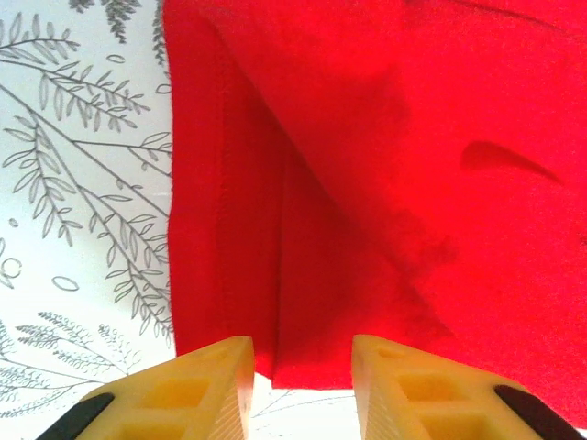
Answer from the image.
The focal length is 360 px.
Where along the depth axis is pixel x=330, y=374, counting from the camera? [mm]
About 116 mm
I want to know how far pixel x=315, y=93 is from the camera. [mm]
About 111 mm
Find the difference in distance from the camera, pixel x=182, y=219 versus pixel x=89, y=401. [mm]
About 51 mm
How much distance separates the camera from pixel x=238, y=417? [mm]
About 74 mm
camera to pixel x=293, y=106 distance pls
[mm]
About 112 mm
distance from camera to pixel x=38, y=198? [mm]
About 109 mm
